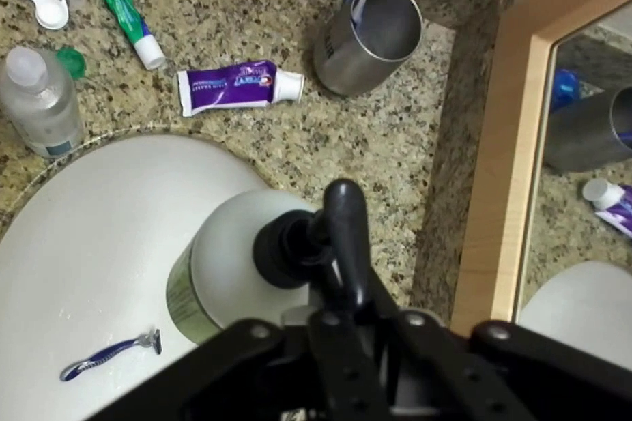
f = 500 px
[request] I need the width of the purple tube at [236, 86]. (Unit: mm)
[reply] 45mm
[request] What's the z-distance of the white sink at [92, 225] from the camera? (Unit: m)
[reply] 0.520m
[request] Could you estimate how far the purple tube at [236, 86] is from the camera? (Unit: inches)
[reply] 20.8in
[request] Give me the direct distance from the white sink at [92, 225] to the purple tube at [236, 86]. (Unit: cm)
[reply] 20.9cm
